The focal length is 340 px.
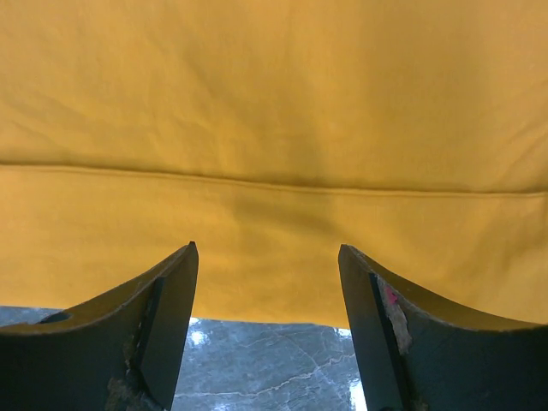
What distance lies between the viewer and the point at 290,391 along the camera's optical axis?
0.734 ft

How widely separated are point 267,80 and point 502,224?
16.9 cm

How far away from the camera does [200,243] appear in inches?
8.13

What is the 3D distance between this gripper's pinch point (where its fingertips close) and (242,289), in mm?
73

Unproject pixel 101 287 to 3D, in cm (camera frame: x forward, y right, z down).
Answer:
(21.0, -10.8, 5.1)

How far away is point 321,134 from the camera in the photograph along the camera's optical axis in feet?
0.65

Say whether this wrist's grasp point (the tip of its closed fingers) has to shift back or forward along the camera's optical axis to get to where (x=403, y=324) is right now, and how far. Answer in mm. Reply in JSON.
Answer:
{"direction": "back", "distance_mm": 70}

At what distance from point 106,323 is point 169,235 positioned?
0.458 feet

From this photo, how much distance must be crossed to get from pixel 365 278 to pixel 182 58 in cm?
15.8

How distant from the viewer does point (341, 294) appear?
212mm

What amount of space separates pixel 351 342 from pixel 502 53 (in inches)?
7.76

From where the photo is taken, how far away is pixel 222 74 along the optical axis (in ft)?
0.63

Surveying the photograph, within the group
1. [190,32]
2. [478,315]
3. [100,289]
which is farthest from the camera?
[100,289]

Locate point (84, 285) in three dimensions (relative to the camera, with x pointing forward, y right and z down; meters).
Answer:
(0.210, -0.119, 0.050)

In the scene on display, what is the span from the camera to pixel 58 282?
20.9cm

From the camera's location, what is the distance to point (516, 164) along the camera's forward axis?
20.1 centimetres

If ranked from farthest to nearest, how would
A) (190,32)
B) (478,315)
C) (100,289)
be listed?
(100,289) > (190,32) > (478,315)

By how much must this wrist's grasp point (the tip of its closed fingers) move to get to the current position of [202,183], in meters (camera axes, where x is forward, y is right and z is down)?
(0.052, -0.040, -0.034)

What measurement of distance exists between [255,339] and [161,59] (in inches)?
7.14

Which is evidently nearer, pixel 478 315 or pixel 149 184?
pixel 478 315

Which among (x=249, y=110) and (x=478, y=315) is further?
(x=249, y=110)

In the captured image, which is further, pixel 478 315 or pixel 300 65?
pixel 300 65

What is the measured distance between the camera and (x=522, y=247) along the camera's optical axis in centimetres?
20.8

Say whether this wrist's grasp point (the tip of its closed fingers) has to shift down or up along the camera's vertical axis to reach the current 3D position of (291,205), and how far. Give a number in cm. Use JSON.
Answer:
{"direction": "up", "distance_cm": 2.1}

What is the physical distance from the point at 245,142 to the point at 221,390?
0.16 m

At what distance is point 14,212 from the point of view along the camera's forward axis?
202 mm

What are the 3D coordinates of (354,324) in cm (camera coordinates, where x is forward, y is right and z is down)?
(12.5, 3.1, 4.4)
